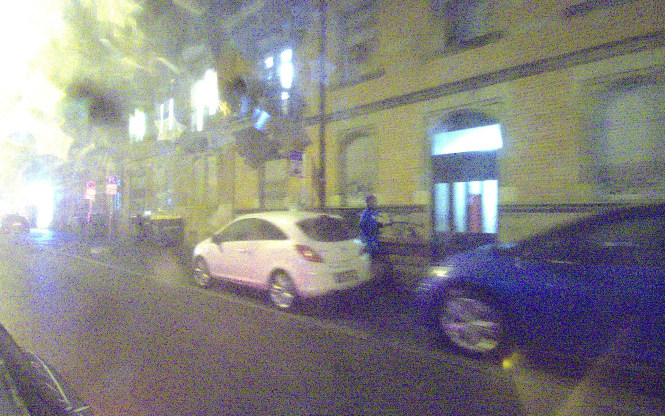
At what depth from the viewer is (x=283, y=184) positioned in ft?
37.4

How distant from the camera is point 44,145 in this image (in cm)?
3681

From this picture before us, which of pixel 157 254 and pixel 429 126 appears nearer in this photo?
pixel 429 126

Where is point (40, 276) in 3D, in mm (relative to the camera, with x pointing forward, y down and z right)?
(8438, 1652, -7019)

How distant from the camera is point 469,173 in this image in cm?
756

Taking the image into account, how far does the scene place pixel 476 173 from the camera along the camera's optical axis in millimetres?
7427

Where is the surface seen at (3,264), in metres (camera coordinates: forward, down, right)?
(10.65, 1.72, -9.99)

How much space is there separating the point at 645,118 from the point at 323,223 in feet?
18.4

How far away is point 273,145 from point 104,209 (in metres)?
18.2

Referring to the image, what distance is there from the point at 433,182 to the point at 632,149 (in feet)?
11.5

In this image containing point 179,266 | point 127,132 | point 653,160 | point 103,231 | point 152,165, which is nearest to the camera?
point 653,160

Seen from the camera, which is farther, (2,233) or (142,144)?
(2,233)

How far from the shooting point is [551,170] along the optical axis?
6.37 m

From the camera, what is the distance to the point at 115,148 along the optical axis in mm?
22443

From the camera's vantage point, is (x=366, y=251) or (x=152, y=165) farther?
(x=152, y=165)

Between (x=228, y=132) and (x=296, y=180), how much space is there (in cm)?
296

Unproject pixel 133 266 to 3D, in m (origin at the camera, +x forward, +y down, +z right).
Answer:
(9.83, 1.65, -5.51)

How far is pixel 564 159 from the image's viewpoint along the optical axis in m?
6.26

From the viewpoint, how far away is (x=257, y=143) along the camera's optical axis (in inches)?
472

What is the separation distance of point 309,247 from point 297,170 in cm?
521

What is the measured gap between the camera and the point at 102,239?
67.5 ft

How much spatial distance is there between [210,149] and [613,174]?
1216 cm

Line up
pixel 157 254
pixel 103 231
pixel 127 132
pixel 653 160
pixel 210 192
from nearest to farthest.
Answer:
pixel 653 160 < pixel 157 254 < pixel 210 192 < pixel 127 132 < pixel 103 231
